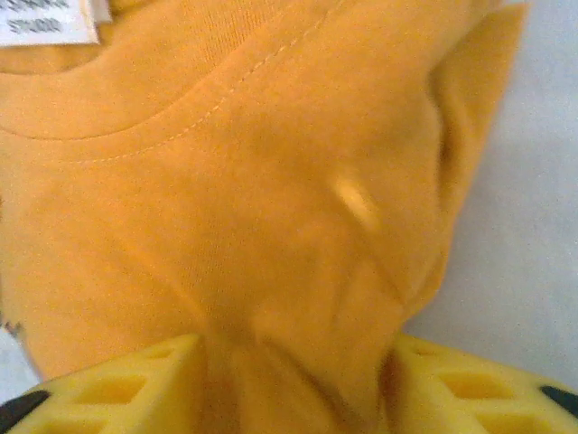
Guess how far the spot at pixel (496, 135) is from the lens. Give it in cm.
8.9 centimetres, roughly.
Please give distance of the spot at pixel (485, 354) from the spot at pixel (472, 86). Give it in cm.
7.0 centimetres
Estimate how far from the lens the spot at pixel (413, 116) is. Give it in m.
It's about 0.088 metres away.
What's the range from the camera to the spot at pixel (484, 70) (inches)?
3.4 inches from the camera.
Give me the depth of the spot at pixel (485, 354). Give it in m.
Close to 0.094 metres.
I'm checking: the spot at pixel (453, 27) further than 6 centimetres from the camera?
yes
